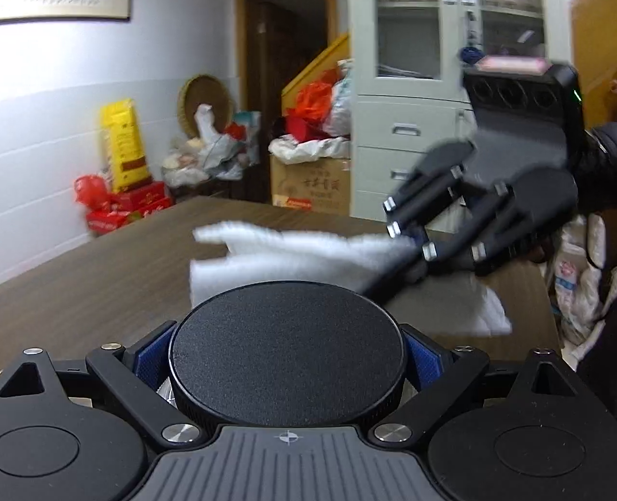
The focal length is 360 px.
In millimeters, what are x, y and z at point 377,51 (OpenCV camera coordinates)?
(272, -752, 1208)

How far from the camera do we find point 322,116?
1.513 metres

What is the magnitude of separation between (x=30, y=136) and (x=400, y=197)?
79.01 inches

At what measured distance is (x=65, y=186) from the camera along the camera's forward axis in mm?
1705

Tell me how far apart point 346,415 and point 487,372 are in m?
0.040

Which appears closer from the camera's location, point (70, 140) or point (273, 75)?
point (70, 140)

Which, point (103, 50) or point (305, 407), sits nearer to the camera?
point (305, 407)

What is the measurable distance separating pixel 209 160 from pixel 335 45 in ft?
4.082

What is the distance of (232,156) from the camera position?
255.2 cm

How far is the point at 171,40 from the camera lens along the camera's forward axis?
7.027 ft

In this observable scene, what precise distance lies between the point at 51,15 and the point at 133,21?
2.030 ft

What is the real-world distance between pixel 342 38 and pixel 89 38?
57.91 inches

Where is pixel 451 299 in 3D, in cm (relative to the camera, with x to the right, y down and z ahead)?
(9.0, 3.1, 21.4)

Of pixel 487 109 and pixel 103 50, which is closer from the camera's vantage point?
pixel 487 109

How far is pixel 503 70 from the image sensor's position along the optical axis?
196 mm

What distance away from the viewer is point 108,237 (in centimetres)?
64.9

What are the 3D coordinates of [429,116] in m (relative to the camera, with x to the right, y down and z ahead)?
(0.453, -0.492, 1.220)

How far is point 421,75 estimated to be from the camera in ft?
3.980

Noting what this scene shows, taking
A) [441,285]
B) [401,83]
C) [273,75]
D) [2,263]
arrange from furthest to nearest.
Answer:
[273,75], [2,263], [401,83], [441,285]

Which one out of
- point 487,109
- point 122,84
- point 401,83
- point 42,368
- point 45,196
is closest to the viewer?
point 42,368

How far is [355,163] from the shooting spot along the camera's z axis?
141.6 centimetres

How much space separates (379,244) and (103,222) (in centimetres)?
203.9

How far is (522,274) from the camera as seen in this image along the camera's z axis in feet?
1.716
